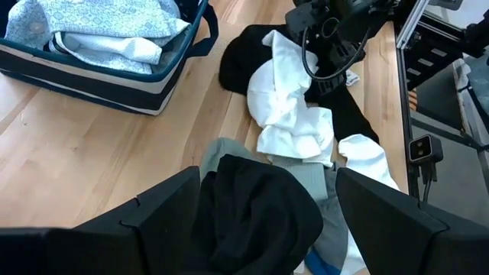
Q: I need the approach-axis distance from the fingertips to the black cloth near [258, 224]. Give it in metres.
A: 0.126 m
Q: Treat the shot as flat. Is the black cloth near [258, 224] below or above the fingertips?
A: below
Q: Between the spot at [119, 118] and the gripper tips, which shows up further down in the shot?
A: the gripper tips
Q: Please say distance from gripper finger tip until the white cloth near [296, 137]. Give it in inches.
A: 11.5 in
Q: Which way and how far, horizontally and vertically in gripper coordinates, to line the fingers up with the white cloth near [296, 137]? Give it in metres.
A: right: 0.068 m, down: 0.075 m
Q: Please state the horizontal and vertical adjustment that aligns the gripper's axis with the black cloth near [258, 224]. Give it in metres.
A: right: 0.003 m, down: 0.124 m
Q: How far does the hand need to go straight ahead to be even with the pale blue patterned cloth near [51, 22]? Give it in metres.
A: 0.162 m
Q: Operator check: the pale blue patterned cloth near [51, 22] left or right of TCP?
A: left
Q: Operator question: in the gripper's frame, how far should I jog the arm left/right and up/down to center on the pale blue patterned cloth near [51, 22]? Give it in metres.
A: left: 0.197 m, up: 0.081 m
